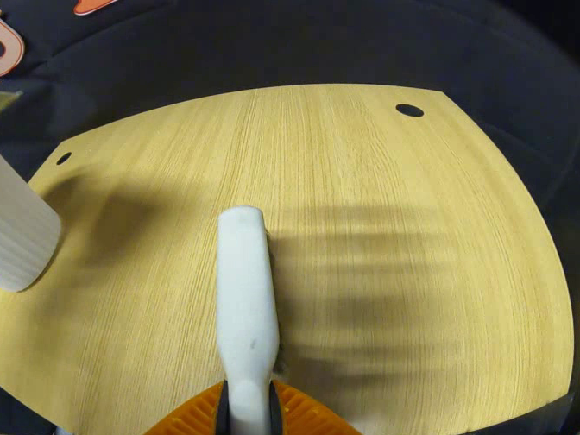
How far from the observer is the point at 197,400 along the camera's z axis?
0.097 meters

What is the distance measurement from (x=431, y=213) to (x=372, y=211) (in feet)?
0.207

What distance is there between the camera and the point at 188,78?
1.515ft

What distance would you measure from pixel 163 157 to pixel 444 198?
0.380 metres

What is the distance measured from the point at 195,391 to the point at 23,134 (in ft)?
2.692

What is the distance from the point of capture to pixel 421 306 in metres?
0.198

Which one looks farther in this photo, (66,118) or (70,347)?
(66,118)

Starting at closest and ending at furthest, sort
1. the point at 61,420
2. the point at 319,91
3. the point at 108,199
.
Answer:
the point at 61,420 < the point at 108,199 < the point at 319,91

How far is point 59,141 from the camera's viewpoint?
0.533 m

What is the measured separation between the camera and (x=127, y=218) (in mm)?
301

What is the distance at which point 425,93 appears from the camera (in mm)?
455

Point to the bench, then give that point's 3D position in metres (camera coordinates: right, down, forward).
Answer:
(375, 228), at (0.080, 0.009, 0.252)

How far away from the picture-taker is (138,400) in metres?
0.157

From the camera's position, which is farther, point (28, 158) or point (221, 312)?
point (28, 158)

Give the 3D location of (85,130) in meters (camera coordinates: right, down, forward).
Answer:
(-0.491, -0.279, 0.530)

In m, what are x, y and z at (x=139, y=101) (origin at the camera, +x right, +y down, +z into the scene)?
(-0.302, -0.303, 0.490)

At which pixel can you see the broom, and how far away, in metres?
[247,289], 0.143 metres

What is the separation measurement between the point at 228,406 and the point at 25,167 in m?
0.900

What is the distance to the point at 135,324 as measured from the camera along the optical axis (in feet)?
0.681
